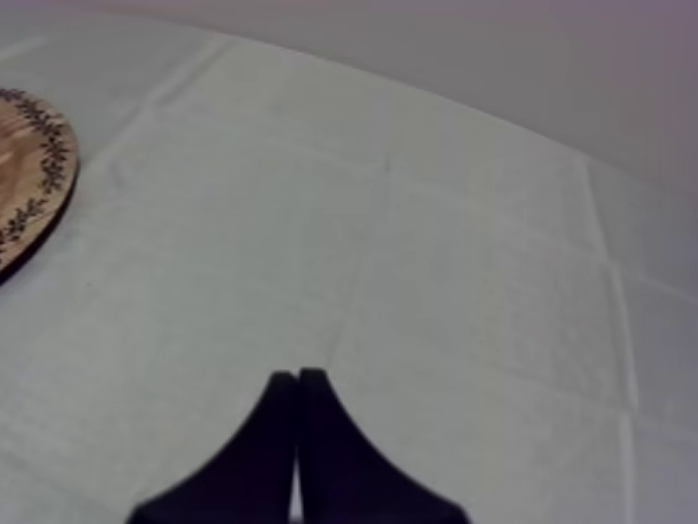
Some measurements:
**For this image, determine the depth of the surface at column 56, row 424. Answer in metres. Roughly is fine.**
It's 0.24 m away.

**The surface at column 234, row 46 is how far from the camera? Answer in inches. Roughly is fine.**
About 23 in.

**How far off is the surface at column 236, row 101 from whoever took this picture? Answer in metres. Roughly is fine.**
Around 0.50 m.

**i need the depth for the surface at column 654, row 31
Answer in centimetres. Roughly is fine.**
I'd estimate 53 cm.

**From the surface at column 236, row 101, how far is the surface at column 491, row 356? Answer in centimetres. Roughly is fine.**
Just about 33 cm.

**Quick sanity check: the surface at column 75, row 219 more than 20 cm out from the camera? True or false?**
True

